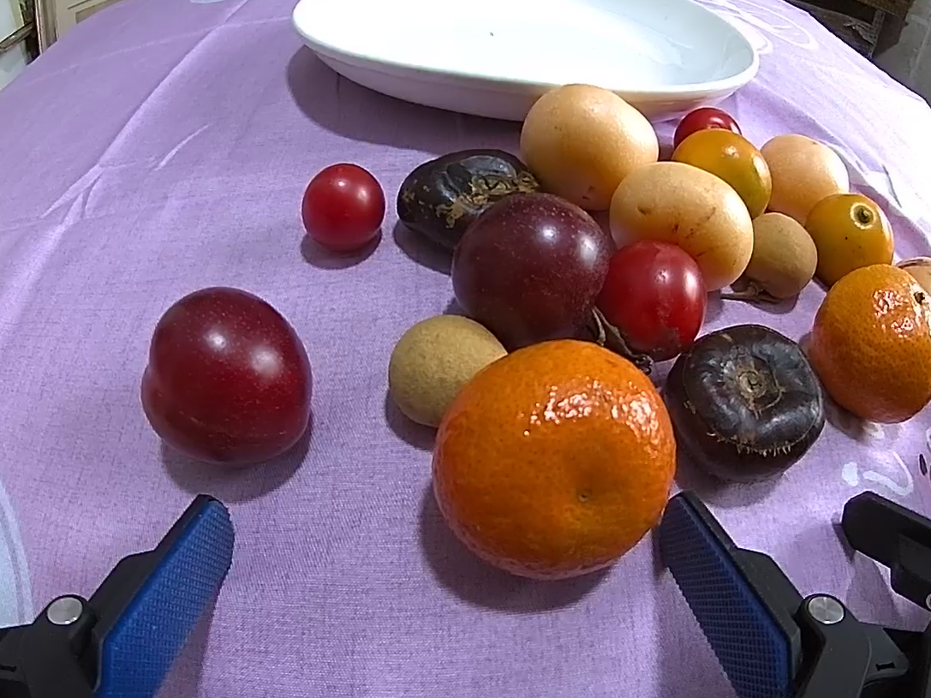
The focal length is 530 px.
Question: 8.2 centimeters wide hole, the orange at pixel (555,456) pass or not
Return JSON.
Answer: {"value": true}

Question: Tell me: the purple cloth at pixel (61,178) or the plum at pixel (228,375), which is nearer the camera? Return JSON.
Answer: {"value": "plum"}

